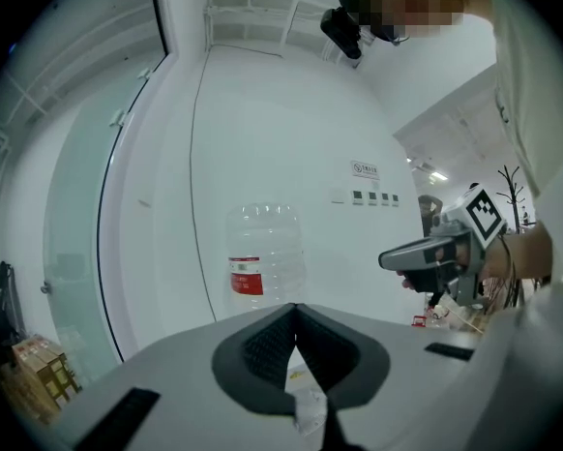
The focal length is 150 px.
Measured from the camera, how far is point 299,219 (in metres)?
0.753

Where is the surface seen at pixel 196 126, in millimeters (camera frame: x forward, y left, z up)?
(696, 489, 574)

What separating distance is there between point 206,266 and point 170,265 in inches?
6.95

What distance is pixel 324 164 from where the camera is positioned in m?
0.838

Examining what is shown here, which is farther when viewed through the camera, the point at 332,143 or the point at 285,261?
the point at 332,143

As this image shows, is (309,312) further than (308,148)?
No

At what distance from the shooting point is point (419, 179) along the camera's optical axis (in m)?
3.175

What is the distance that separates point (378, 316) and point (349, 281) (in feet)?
1.357

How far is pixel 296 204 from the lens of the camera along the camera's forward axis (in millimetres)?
761

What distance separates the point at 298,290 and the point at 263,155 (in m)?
0.693

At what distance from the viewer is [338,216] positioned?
0.808m

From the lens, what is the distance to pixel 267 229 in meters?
0.377

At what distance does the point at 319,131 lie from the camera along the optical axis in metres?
0.871

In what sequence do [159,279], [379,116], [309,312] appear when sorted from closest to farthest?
[309,312] < [159,279] < [379,116]

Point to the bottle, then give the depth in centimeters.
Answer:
(267, 268), 36.3 centimeters

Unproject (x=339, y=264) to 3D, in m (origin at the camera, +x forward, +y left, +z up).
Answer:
(0.768, -0.324, -0.220)

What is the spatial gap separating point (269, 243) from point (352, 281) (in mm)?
667

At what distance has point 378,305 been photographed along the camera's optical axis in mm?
795
